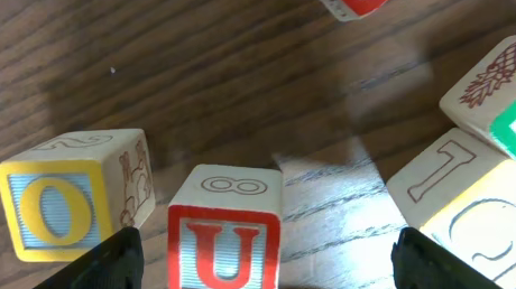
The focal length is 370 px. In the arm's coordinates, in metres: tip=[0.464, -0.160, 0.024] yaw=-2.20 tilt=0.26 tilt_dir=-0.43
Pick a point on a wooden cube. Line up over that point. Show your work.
Wooden cube: pixel (76, 182)
Going straight down, the gripper lands at: (261, 249)
Error right in the picture: about -0.048 m
Error up in the picture: about 0.018 m
Picture right, in the arm's axes = (cos(yaw), sin(yaw)) = (cos(-2.20), sin(-2.20)) = (-0.589, -0.808)
Picture up, in the arm's axes = (-sin(yaw), cos(yaw)) = (0.808, -0.589)
Move = error right * picture right + error up * picture up = -0.048 * (-0.589, -0.808) + 0.018 * (0.808, -0.589) = (0.043, 0.028) m
Target = tip + move = (0.464, -0.160) + (0.043, 0.028) = (0.507, -0.132) m
Length of the move = sqrt(0.043^2 + 0.028^2) = 0.051 m
Lined up already (within 0.02 m)? 0.051 >= 0.02, so no
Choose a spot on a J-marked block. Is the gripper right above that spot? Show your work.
J-marked block: pixel (468, 197)
Going straight down, the gripper lands at: (261, 249)
Error right in the picture: about 0.050 m
Error up in the picture: about 0.016 m
Picture right, in the arm's axes = (cos(yaw), sin(yaw)) = (cos(-2.20), sin(-2.20)) = (-0.589, -0.808)
Picture up, in the arm's axes = (-sin(yaw), cos(yaw)) = (0.808, -0.589)
Move = error right * picture right + error up * picture up = 0.050 * (-0.589, -0.808) + 0.016 * (0.808, -0.589) = (-0.017, -0.050) m
Target = tip + move = (0.464, -0.160) + (-0.017, -0.050) = (0.447, -0.210) m
Length of the move = sqrt((-0.017)^2 + (-0.050)^2) = 0.053 m
Lined up (within 0.02 m)? 0.053 >= 0.02, so no
